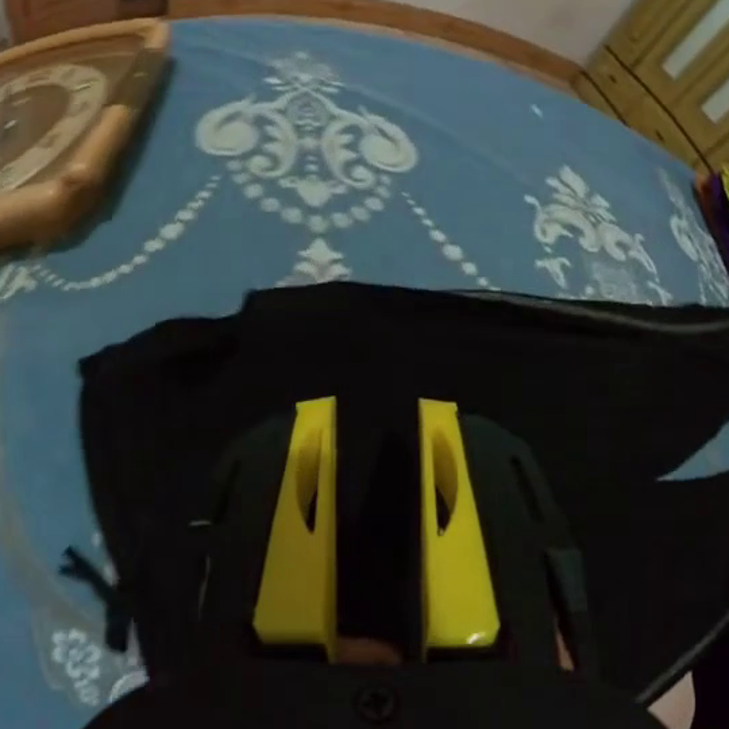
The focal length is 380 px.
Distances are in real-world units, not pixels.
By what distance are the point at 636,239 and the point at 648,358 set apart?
0.685 feet

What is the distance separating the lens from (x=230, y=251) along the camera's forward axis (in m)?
0.282

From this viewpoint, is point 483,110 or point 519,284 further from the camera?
point 483,110

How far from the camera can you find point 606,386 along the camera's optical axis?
0.315 m

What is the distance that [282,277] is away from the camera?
28.5 cm

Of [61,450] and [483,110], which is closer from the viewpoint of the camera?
[61,450]

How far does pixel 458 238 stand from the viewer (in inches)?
13.46

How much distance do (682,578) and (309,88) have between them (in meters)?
0.668

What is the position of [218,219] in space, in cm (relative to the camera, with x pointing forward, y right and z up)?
(29.0, -11.9, 12.1)

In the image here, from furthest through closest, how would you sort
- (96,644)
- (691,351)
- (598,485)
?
(691,351)
(598,485)
(96,644)

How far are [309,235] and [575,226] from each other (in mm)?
318

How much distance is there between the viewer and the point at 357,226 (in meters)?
0.319

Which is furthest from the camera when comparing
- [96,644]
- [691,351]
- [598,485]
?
[691,351]

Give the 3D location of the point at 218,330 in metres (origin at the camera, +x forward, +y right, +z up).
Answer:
(0.251, -0.101, 0.025)

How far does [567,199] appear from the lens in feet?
1.367

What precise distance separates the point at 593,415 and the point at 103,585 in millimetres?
400

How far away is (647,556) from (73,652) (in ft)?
1.541

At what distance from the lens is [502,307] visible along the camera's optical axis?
0.319 metres

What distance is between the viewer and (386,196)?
33.9 centimetres

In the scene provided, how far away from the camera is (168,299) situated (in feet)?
0.843

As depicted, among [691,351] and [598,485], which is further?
[691,351]

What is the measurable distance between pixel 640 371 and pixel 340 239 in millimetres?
326

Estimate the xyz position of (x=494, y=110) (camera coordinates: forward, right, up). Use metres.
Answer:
(0.446, 0.174, 0.356)
